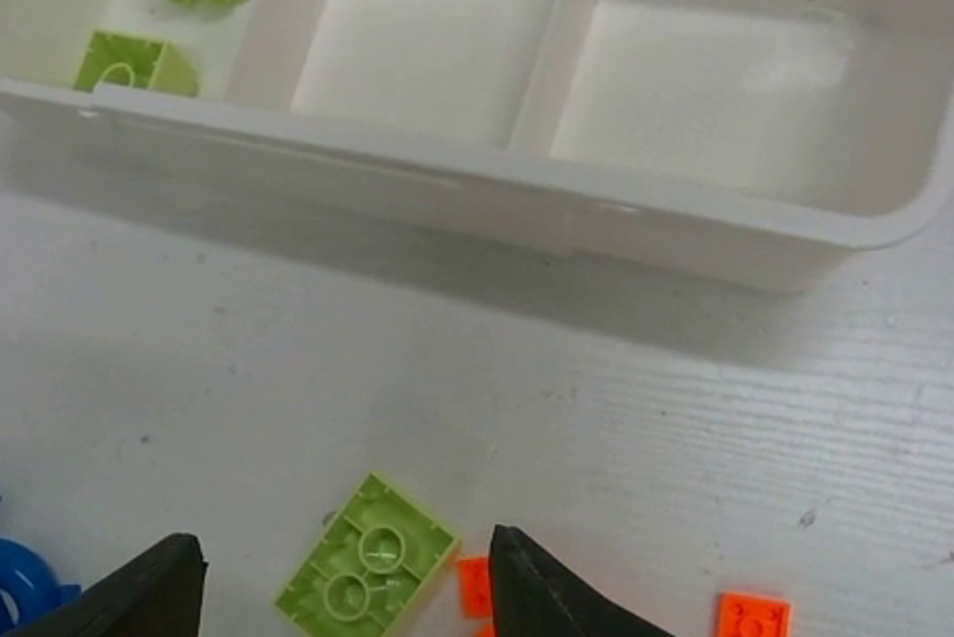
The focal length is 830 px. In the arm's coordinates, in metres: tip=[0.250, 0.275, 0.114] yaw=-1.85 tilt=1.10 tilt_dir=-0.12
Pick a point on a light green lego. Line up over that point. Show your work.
Light green lego: at (380, 552)
Spot straight below the gripper: (439, 568)
Error right in the image ≈ -0.016 m
Error up in the image ≈ 0.005 m
Image right, in the arm's axes = (cos(yaw), sin(yaw)) = (cos(-1.85), sin(-1.85)) = (-0.276, -0.961)
Image up, in the arm's axes = (-sin(yaw), cos(yaw)) = (0.961, -0.276)
Move = error right × image right + error up × image up = -0.016 × (-0.276, -0.961) + 0.005 × (0.961, -0.276) = (0.009, 0.014) m
Target = tip + move = (0.250, 0.275) + (0.009, 0.014) = (0.259, 0.289) m
Distance to move = √(0.009² + 0.014²) = 0.017 m
Lined up to begin with (within 0.02 m)? 0.017 < 0.02, so yes
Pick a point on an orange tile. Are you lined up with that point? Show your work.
Orange tile: at (752, 623)
Spot straight below the gripper: (439, 568)
Error right in the image ≈ 0.076 m
Error up in the image ≈ -0.016 m
Image right, in the arm's axes = (cos(yaw), sin(yaw)) = (cos(-1.85), sin(-1.85)) = (-0.276, -0.961)
Image up, in the arm's axes = (-sin(yaw), cos(yaw)) = (0.961, -0.276)
Move = error right × image right + error up × image up = 0.076 × (-0.276, -0.961) + (-0.016) × (0.961, -0.276) = (-0.036, -0.069) m
Target = tip + move = (0.250, 0.275) + (-0.036, -0.069) = (0.214, 0.206) m
Distance to move = √((-0.036)² + (-0.069)²) = 0.078 m
Lined up (within 0.02 m)? 0.078 ≥ 0.02, so no
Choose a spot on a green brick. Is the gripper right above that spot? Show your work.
Green brick: at (134, 61)
Spot straight below the gripper: (439, 568)
Error right in the image ≈ -0.095 m
Error up in the image ≈ 0.165 m
Image right, in the arm's axes = (cos(yaw), sin(yaw)) = (cos(-1.85), sin(-1.85)) = (-0.276, -0.961)
Image up, in the arm's axes = (-sin(yaw), cos(yaw)) = (0.961, -0.276)
Move = error right × image right + error up × image up = -0.095 × (-0.276, -0.961) + 0.165 × (0.961, -0.276) = (0.185, 0.046) m
Target = tip + move = (0.250, 0.275) + (0.185, 0.046) = (0.435, 0.321) m
Distance to move = √(0.185² + 0.046²) = 0.191 m
Lined up (within 0.02 m)? 0.191 ≥ 0.02, so no
